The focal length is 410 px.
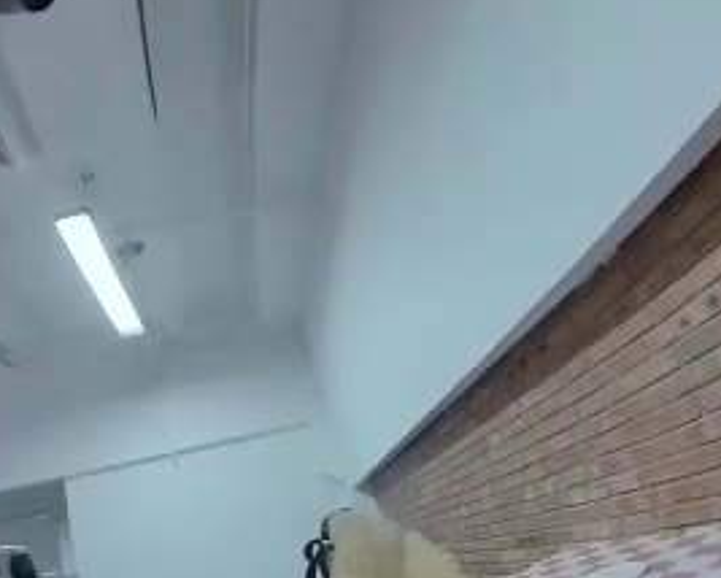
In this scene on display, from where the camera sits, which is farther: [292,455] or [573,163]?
[292,455]

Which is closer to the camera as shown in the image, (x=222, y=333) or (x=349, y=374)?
(x=349, y=374)

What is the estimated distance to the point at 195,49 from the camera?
1973 millimetres

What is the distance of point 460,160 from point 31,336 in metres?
3.738

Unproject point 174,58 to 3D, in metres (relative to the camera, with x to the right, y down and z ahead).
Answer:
(-0.908, -1.206, 1.961)

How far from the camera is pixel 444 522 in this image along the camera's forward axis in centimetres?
192.2

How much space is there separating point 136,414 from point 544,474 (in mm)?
3358

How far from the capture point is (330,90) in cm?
229.8

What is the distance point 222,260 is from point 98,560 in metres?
2.658

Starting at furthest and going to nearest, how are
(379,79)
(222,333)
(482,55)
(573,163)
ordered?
1. (222,333)
2. (379,79)
3. (482,55)
4. (573,163)

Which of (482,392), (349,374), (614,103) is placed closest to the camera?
(614,103)

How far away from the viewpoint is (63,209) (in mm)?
2366

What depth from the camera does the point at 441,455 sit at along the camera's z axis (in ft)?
6.246

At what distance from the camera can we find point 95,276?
233.3 centimetres

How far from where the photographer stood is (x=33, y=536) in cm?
280.5

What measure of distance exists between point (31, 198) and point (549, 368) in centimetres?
294.0

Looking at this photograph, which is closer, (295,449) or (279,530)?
(279,530)

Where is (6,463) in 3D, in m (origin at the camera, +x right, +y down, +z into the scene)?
(-3.175, 1.312, 2.706)

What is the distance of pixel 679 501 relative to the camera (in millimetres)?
738

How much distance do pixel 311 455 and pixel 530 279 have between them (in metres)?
2.862

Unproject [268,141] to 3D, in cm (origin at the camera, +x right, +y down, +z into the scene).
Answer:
(-52.8, -87.8, 243.7)

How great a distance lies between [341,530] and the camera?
0.105m

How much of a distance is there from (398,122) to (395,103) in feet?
0.260
